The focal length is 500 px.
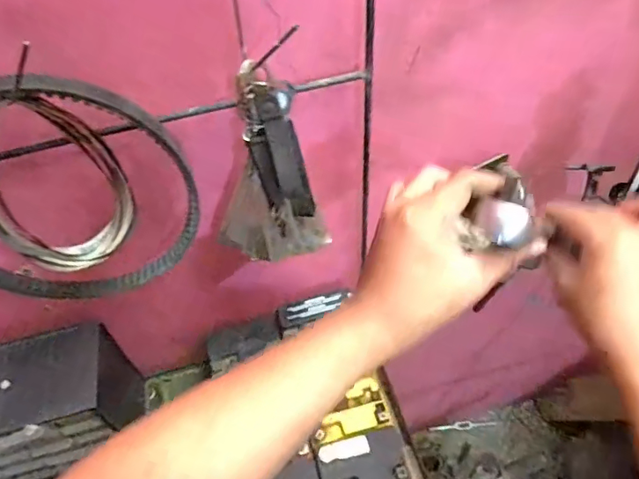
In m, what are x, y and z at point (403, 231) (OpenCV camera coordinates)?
(0.053, -0.006, 0.322)

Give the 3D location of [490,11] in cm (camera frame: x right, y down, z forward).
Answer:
(17.4, -23.4, 50.2)

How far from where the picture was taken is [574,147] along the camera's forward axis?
685mm

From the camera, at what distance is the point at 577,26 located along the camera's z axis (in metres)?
0.543

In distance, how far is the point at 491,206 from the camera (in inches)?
12.76

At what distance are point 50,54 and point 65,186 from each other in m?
0.158

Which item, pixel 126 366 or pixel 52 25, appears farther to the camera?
pixel 126 366

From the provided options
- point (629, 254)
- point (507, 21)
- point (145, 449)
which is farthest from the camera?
point (507, 21)

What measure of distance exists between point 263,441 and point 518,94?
0.492 meters

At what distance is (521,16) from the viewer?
1.697ft

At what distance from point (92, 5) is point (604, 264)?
1.484 feet

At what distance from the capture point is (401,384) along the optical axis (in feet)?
3.971

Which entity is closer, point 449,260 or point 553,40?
point 449,260

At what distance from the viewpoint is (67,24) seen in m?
0.406

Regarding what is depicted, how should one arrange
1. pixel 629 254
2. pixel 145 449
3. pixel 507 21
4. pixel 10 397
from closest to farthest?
pixel 145 449 → pixel 629 254 → pixel 507 21 → pixel 10 397

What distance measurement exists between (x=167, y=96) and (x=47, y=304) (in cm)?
35.9

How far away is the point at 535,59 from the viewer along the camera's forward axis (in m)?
0.561

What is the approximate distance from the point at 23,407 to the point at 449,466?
3.550ft

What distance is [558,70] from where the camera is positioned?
584mm

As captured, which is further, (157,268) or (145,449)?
(157,268)

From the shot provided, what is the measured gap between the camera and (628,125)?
66.9cm

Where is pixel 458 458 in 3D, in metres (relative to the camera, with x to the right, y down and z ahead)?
(0.367, 0.581, 1.408)

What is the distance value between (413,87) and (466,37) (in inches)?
2.87
